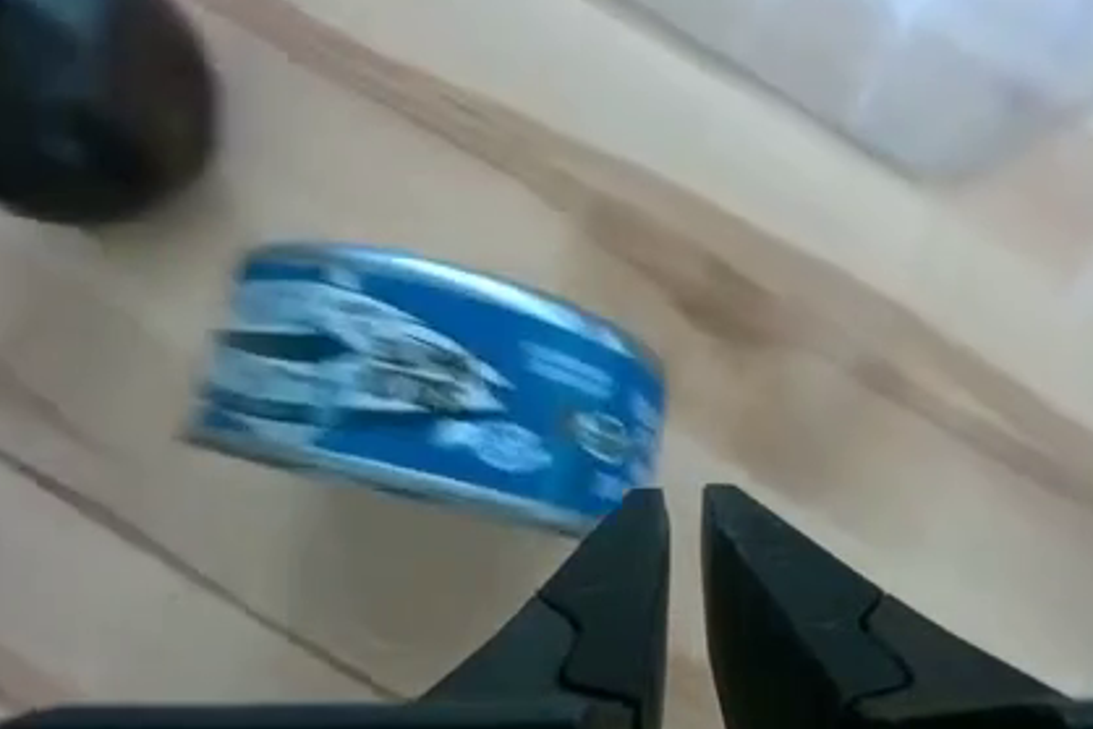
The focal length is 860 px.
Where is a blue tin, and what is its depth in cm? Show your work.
Location: (430, 393)
Edges: (410, 496), (464, 269)
Apparent span = √((464 - 410)² + (496 - 269)²) = 233 px
Actual span ≈ 3.3 cm
Depth = focal length · actual span / apparent span = 860 · 3.3 / 233 = 12.2 cm
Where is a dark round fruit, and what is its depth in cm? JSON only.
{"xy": [56, 82], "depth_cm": 16.0}
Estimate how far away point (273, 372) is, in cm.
12.0
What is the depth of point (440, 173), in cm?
21.4
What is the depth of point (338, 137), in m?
0.21
